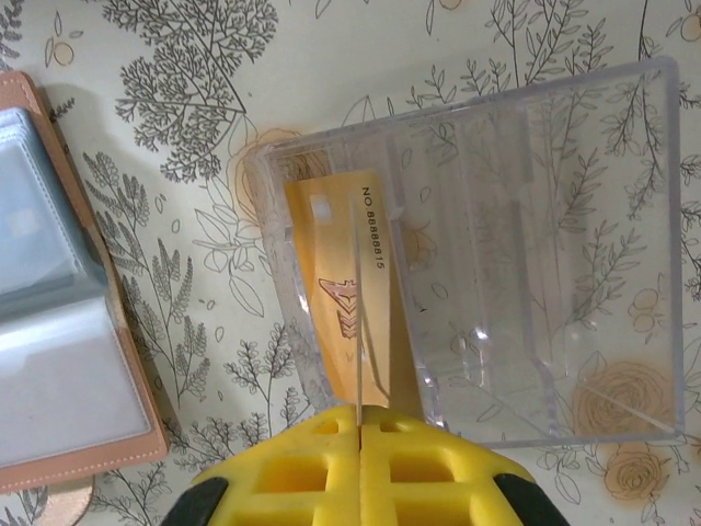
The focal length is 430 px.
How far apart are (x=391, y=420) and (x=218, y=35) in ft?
0.470

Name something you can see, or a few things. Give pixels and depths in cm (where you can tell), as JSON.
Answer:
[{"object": "card", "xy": [358, 329]}, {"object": "box", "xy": [548, 274], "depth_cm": 17.4}]

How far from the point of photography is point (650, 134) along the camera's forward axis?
0.526 ft

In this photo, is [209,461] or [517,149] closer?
[517,149]

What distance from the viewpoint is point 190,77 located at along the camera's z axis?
156mm

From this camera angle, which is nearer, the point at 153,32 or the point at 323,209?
the point at 323,209

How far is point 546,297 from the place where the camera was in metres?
0.176

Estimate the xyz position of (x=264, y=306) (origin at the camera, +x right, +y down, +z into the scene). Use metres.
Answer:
(-0.037, 0.018, 0.177)

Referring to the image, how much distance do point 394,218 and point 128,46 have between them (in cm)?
11.6

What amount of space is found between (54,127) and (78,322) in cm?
7.6

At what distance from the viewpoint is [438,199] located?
0.166m

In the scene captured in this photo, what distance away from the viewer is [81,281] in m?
0.160

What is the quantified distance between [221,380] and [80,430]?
0.061 m

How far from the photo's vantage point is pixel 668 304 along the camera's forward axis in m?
0.177

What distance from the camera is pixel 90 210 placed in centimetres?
16.7

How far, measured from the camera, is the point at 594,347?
0.182m

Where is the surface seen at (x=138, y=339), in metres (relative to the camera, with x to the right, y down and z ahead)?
(-0.092, 0.033, 0.181)
